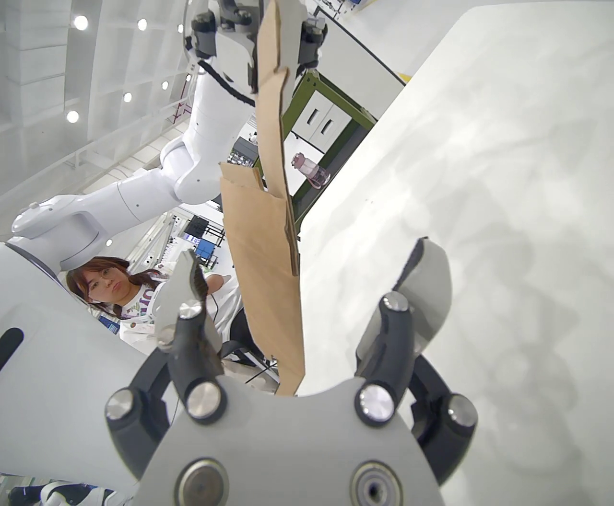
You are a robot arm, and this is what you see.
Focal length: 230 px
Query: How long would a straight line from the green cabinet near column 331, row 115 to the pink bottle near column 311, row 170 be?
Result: The real-world distance between the green cabinet near column 331, row 115 and the pink bottle near column 311, row 170 is approximately 60.5 centimetres.
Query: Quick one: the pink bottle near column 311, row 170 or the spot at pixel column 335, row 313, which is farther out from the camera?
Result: Between the pink bottle near column 311, row 170 and the spot at pixel column 335, row 313, the one that lies farther from the camera is the pink bottle near column 311, row 170.
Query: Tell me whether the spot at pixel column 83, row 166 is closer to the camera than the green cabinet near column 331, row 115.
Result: No.
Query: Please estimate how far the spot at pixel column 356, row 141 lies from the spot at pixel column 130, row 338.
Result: From the spot at pixel column 356, row 141 to the spot at pixel column 130, row 338 it is 121.6 centimetres.
